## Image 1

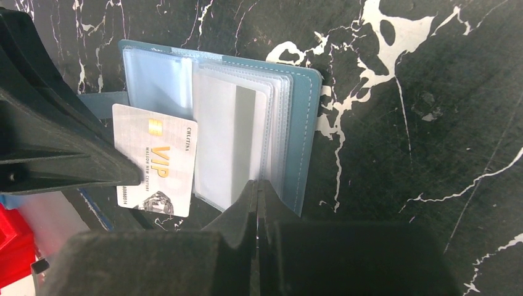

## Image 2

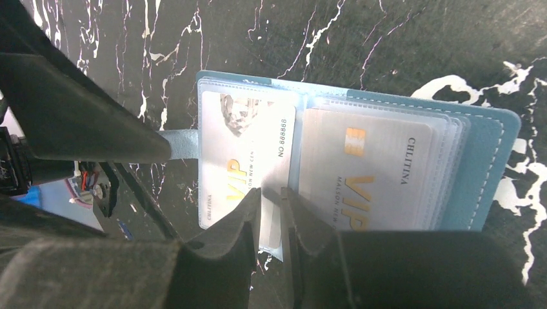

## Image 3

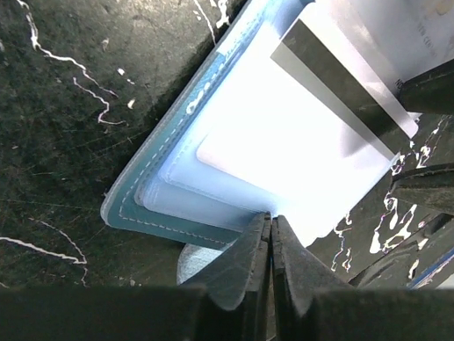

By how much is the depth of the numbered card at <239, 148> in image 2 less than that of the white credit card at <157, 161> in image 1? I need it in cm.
2.8 cm
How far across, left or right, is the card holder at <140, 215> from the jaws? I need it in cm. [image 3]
left by 3.8 cm
